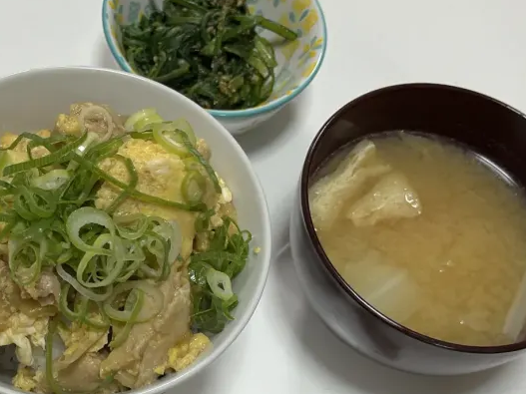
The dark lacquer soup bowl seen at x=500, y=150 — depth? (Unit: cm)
36.7
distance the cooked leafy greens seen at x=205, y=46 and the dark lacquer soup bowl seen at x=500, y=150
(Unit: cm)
13.5
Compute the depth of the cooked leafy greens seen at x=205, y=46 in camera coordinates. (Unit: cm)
39.8
